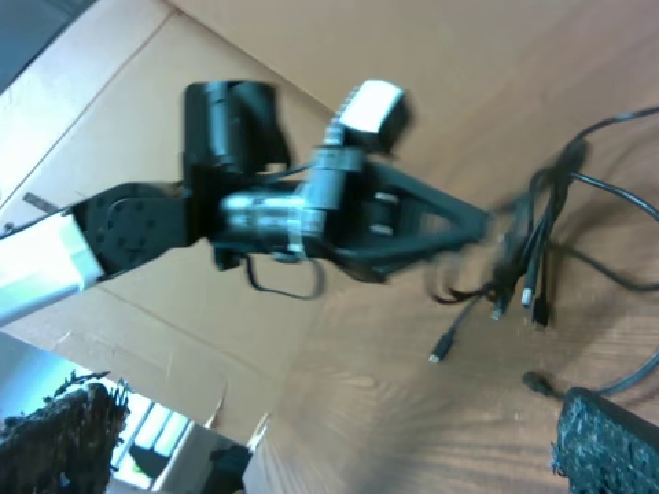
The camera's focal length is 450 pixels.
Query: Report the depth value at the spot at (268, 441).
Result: I'd estimate 891mm.
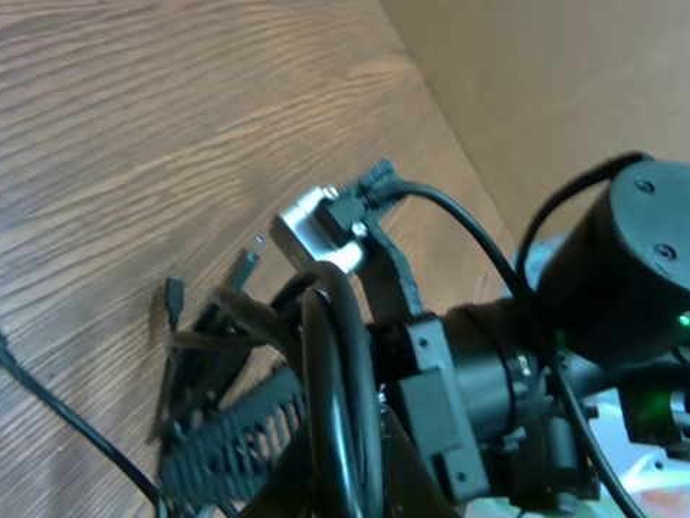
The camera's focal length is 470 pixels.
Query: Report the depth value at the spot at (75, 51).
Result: I'd estimate 342mm.
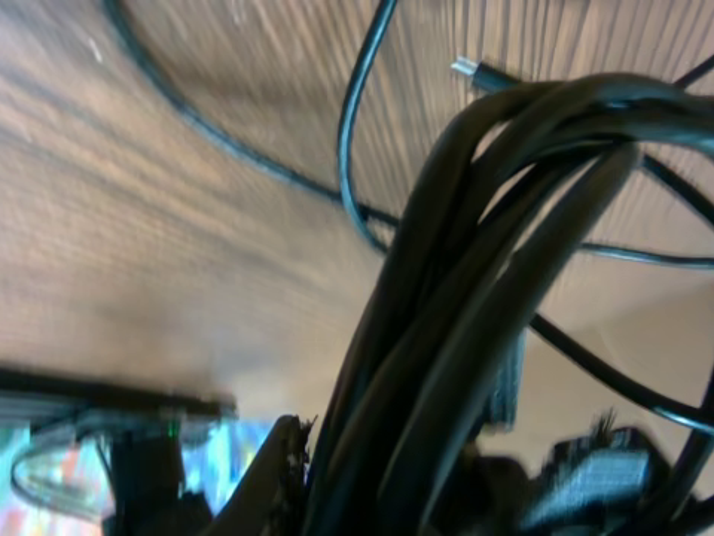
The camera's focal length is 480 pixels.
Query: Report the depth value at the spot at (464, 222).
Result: I'd estimate 80mm.
